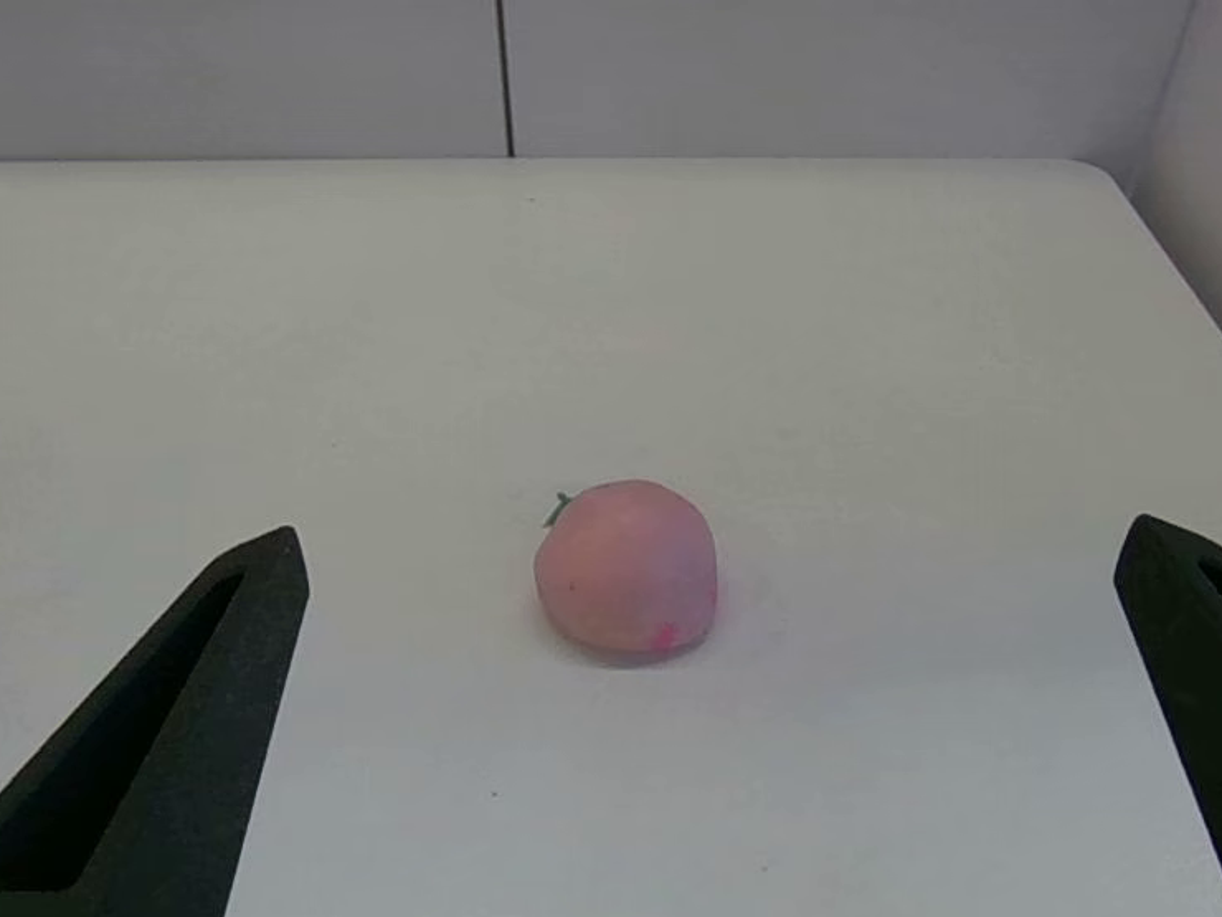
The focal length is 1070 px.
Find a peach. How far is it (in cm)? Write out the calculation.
Position in the image: (628, 567)
Edges: (534, 566), (715, 566)
Span in the image = 715 - 534 = 181 px
Real span: about 5.8 cm
Distance = focal length * real span / span in the image = 1070 * 5.8 / 181 = 34.3 cm
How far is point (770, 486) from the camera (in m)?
0.411
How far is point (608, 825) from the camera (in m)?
0.301
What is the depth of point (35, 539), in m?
0.397
